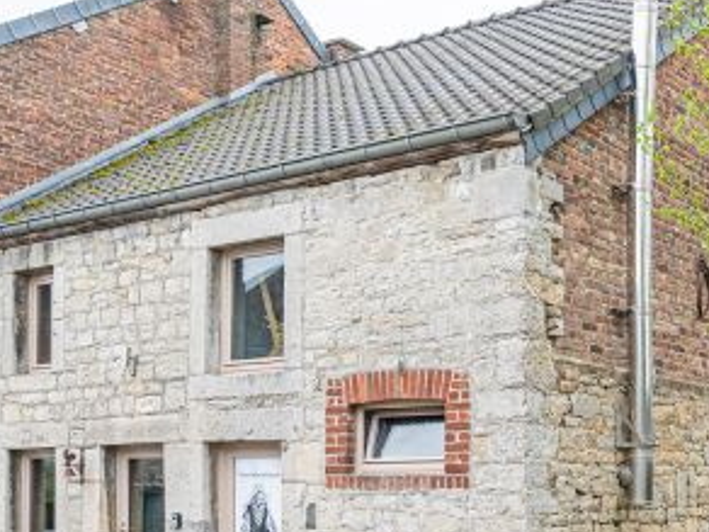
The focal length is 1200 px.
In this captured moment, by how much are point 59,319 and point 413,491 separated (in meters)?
4.70

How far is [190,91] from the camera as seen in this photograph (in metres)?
16.4

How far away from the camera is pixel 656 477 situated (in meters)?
9.75

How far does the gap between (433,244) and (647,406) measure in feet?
7.22

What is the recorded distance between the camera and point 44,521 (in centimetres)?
1242

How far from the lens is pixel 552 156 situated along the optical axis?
8844mm

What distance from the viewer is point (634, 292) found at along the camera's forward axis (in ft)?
31.2

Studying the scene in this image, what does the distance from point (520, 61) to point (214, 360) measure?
383 centimetres

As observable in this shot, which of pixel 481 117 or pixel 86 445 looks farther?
pixel 86 445

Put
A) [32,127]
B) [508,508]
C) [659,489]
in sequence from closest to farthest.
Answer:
[508,508] < [659,489] < [32,127]

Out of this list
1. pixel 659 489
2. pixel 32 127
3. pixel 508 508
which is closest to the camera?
pixel 508 508

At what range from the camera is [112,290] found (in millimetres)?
11492

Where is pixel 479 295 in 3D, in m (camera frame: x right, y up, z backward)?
(0.90, -0.21, -8.60)

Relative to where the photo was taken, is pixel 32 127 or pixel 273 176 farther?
pixel 32 127

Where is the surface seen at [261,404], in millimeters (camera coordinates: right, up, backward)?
(-757, -1140, -10045)

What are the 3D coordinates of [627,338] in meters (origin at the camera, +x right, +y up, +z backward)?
(2.20, -0.59, -9.51)

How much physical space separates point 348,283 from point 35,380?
4.22 metres

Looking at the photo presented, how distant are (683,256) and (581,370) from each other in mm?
2187

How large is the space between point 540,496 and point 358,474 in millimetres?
1540

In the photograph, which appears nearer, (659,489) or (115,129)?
(659,489)

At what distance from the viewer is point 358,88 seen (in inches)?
517

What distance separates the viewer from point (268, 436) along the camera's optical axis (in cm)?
992

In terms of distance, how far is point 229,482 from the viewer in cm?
1053
